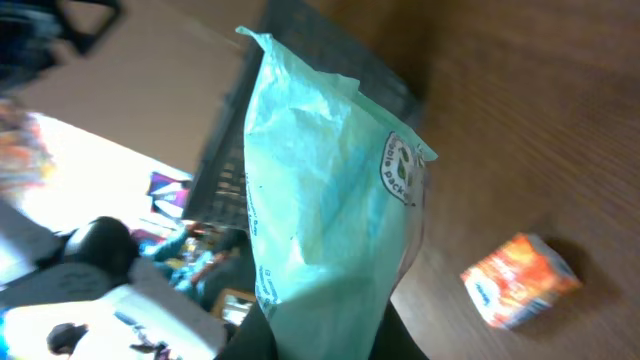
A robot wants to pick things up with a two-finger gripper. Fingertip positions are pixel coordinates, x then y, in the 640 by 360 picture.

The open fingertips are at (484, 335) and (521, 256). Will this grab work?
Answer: No

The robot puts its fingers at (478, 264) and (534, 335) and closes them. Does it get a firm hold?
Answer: Yes

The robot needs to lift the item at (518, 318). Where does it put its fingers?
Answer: [[514, 235], [566, 322]]

